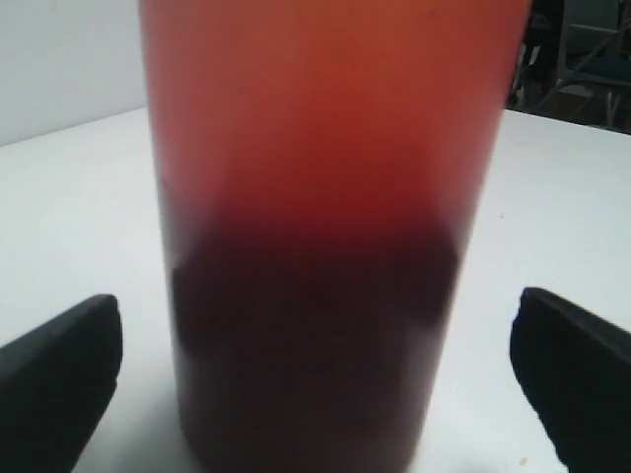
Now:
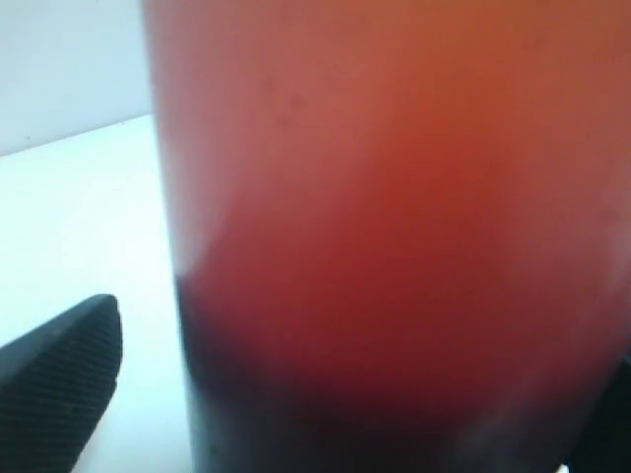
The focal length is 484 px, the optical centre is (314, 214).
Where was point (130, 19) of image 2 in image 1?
[84, 26]
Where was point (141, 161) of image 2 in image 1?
[99, 157]
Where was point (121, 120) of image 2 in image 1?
[77, 123]
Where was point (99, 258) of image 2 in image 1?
[66, 239]
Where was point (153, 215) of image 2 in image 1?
[115, 202]
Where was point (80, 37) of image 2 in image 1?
[36, 43]
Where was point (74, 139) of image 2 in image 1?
[31, 140]
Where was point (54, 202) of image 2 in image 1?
[18, 194]
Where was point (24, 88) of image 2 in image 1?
out of view
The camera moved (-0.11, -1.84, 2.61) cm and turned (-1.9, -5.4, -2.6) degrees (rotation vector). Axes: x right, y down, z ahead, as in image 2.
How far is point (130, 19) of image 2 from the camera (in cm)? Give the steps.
In image 1: (84, 26)
Lens distortion: small
With the camera's turn undone = (84, 26) rotated by (1.9, 5.4, 2.6) degrees = (144, 6)
Shift in x = 144 - 130 = 14 px
Pixels from centre = 144 - 314 = -170 px
Depth = (focal length · move right - pixels from centre · move ahead) / shift = (484 · (-0.11) - (-170) · 2.61) / 14 = (-53.24 - (-443.7)) / 14 = 390.46 / 14 = 27.9 cm
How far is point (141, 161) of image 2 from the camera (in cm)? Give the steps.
In image 1: (99, 157)
Lens distortion: small
With the camera's turn undone = (99, 157) rotated by (1.9, 5.4, 2.6) degrees = (154, 135)
Shift in y = 135 - 161 = -26 px
Pixels from centre = 135 - 214 = -79 px
Depth = (focal length · move down - pixels from centre · move ahead) / shift = (484 · (-1.84) - (-79) · 2.61) / (-26) = (-890.56 - (-206.19)) / (-26) = -684.37 / (-26) = 26.3 cm
